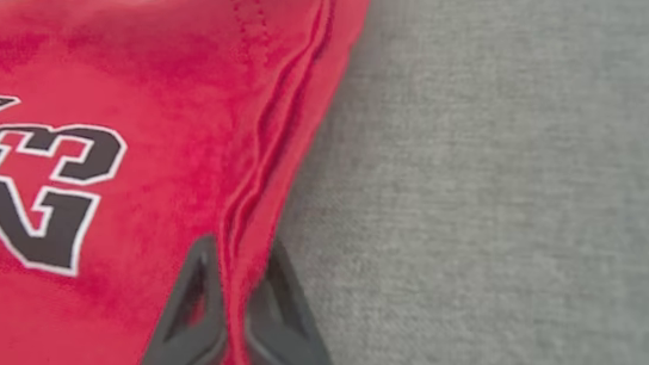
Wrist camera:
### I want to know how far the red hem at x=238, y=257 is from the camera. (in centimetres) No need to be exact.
Seen from the camera, the red hem at x=238, y=257 lies at a depth of 9 cm.

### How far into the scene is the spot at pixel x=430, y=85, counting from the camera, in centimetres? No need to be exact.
Seen from the camera, the spot at pixel x=430, y=85 lies at a depth of 13 cm.

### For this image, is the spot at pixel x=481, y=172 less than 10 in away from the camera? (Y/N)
Y.

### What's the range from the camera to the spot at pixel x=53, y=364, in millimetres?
Relative to the camera, the spot at pixel x=53, y=364 sits at a depth of 88 mm.

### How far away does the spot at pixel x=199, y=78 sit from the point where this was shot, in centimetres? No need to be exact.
The distance between the lens and the spot at pixel x=199, y=78 is 12 cm.

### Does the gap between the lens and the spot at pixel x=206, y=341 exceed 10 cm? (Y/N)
N.

